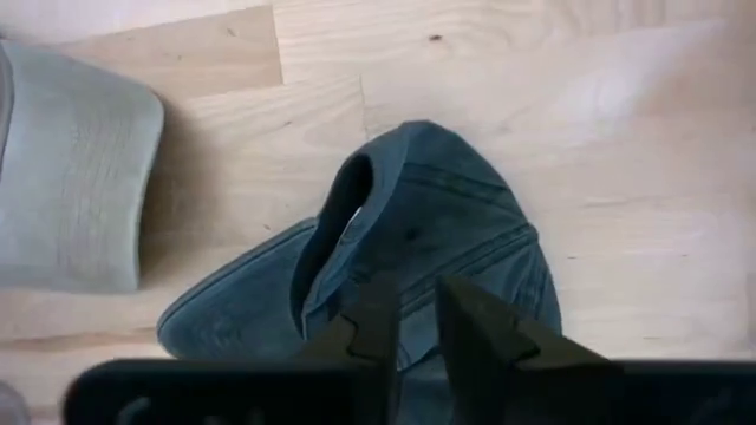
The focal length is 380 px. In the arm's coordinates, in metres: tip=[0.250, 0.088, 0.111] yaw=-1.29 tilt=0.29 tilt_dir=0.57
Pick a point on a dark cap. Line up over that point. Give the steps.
Dark cap: pixel (412, 236)
Spot straight below the gripper: (416, 231)
Error right in the picture ≈ -0.002 m
Error up in the picture ≈ -0.003 m
Picture right, in the arm's axes = (cos(yaw), sin(yaw)) = (cos(-1.29), sin(-1.29)) = (0.277, -0.961)
Picture up, in the arm's axes = (-sin(yaw), cos(yaw)) = (0.961, 0.277)
Move = error right × picture right + error up × picture up = -0.002 × (0.277, -0.961) + (-0.003) × (0.961, 0.277) = (-0.003, 0.001) m
Target = tip + move = (0.250, 0.088) + (-0.003, 0.001) = (0.247, 0.089) m
Distance to move = √((-0.003)² + 0.001²) = 0.003 m
Lined up to begin with (within 0.02 m)? 0.003 < 0.02, so yes
